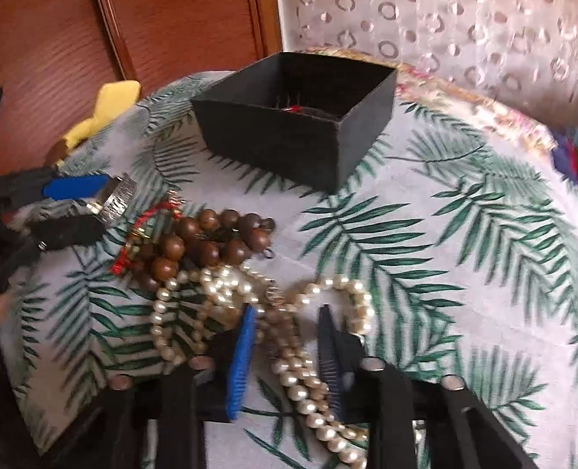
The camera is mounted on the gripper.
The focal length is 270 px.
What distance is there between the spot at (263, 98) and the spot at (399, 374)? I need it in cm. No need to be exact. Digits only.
26
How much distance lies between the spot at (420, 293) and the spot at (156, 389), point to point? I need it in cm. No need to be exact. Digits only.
13
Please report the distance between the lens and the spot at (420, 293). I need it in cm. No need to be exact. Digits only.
13
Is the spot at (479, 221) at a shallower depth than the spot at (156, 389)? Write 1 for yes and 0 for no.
0
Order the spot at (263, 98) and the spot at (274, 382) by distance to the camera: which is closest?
spot at (274, 382)
